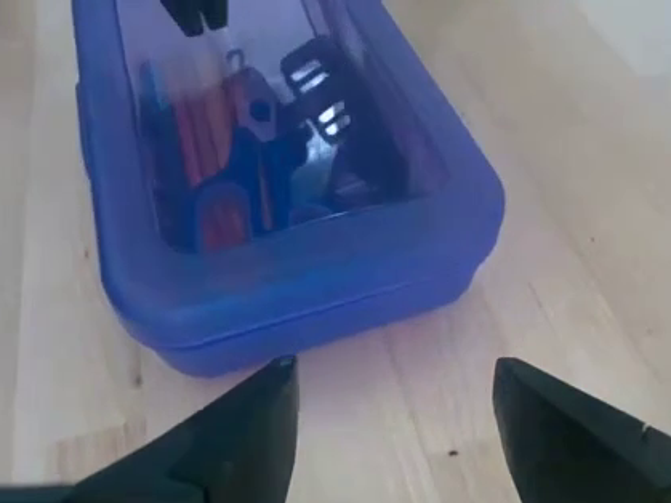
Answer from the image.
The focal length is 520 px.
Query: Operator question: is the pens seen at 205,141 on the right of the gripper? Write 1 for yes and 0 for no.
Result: 0
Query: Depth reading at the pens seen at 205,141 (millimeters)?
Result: ~226 mm.
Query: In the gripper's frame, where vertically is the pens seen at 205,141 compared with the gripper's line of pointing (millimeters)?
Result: Up 35 mm.
